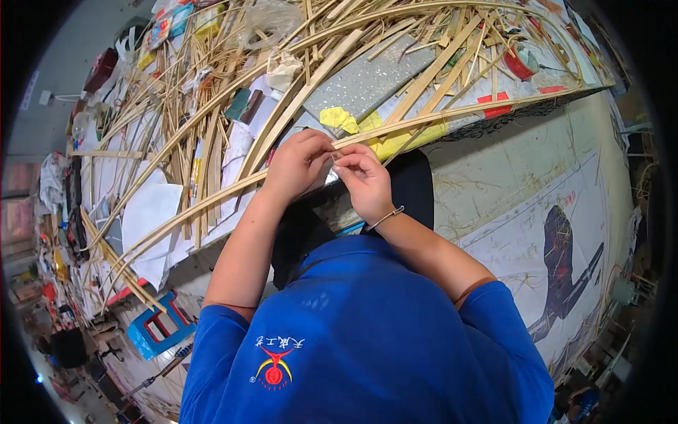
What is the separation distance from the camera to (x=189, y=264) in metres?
1.22

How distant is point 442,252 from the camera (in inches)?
11.53

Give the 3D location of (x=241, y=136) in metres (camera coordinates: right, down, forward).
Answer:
(-0.170, -0.158, 0.368)

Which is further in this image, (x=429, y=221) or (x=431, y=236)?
(x=429, y=221)

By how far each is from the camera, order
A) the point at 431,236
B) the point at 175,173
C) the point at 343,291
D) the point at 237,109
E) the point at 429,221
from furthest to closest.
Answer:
the point at 429,221 → the point at 175,173 → the point at 237,109 → the point at 431,236 → the point at 343,291

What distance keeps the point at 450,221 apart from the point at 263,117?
105.3 centimetres

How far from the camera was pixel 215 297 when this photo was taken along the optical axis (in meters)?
0.28

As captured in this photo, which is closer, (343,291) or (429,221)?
(343,291)

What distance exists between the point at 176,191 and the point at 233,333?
1.080 ft

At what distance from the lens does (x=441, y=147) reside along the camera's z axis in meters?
1.02

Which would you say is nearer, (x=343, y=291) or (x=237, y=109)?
(x=343, y=291)

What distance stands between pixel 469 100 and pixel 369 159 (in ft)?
0.97

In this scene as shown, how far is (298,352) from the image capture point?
18.6cm

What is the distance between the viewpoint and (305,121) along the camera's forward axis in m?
0.39

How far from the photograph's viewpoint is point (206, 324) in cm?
24.3

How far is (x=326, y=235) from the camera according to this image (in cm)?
63.3

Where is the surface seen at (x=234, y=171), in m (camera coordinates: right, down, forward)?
(-0.189, -0.094, 0.385)

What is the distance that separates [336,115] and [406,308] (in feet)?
1.05

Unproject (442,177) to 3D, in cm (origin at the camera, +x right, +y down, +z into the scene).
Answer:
(58.9, -23.0, 104.0)

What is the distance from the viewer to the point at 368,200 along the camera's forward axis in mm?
313

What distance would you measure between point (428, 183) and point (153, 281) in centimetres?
82.3

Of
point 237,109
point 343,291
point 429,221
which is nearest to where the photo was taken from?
point 343,291

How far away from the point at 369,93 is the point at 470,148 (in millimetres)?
972
